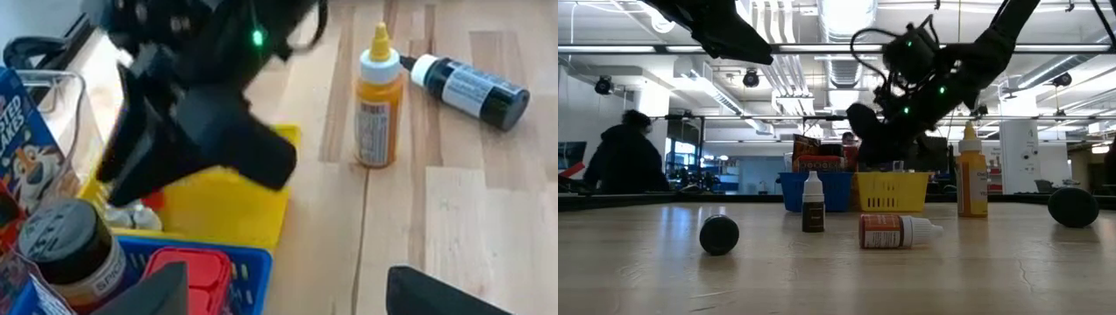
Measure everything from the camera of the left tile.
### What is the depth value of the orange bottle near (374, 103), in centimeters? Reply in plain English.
The range from the camera to the orange bottle near (374, 103) is 36.9 cm.

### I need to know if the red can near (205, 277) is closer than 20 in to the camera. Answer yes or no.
yes

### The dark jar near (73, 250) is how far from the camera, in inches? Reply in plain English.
Along the camera's viewing axis, the dark jar near (73, 250) is 9.6 in out.

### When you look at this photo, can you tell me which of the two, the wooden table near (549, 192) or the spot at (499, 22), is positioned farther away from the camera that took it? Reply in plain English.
Given the wooden table near (549, 192) and the spot at (499, 22), the farther one from the lens is the spot at (499, 22).

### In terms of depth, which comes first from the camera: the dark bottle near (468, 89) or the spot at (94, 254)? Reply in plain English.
Looking at the dark bottle near (468, 89) and the spot at (94, 254), what sits nearer the lens is the spot at (94, 254).

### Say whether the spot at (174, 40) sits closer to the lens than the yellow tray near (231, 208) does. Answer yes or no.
yes

